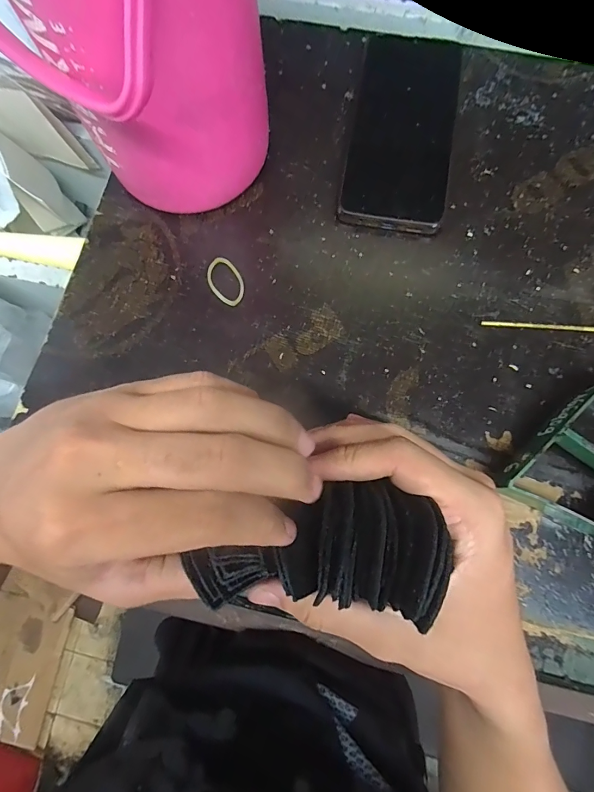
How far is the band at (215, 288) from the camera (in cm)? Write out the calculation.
Opposite edges: (226, 258), (226, 305)
Physical size parallel to the image plane ≈ 3.2 cm
Size in the image = 305 - 258 = 47 px
Focal length ≈ 390 px
Distance from the camera = focal length · physical size / size in the image = 390 · 3.2 / 47 = 26.6 cm
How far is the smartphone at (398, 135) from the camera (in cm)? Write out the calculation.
Opposite edges: (416, 39), (387, 229)
Physical size parallel to the image plane ≈ 14.0 cm
Size in the image = √((416 - 387)² + (229 - 39)²) = 192 px
Distance from the camera = focal length · physical size / size in the image = 390 · 14.0 / 192 = 28.4 cm
